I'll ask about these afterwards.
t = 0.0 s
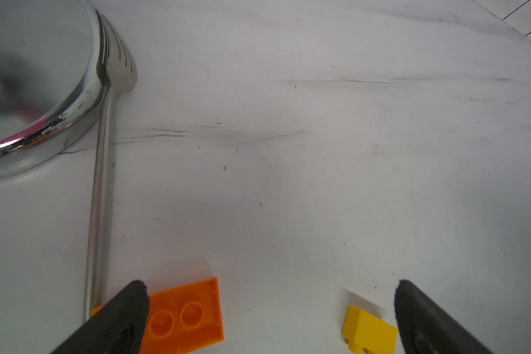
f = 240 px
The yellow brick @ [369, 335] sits 11.3 cm from the gripper's fingertips.
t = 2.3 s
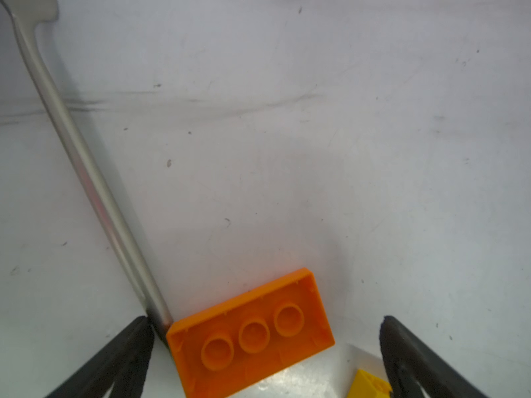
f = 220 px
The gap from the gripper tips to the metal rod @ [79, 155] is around 10.5 cm.
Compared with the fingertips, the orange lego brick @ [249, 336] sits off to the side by 0.6 cm left.
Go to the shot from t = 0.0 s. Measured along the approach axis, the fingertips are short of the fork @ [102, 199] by 6.0 cm.
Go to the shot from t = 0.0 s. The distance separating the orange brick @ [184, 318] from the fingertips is 7.2 cm.
